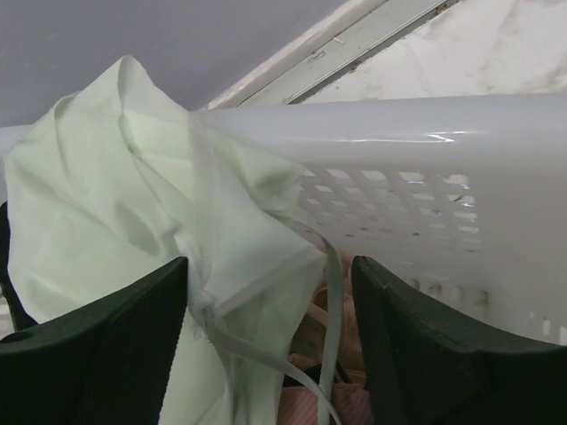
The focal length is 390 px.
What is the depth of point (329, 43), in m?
0.222
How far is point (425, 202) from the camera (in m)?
0.110
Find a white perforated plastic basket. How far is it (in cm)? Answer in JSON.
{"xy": [493, 192], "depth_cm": 8.9}
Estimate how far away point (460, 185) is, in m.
0.094
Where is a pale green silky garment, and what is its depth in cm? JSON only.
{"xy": [117, 208], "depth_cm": 14.0}
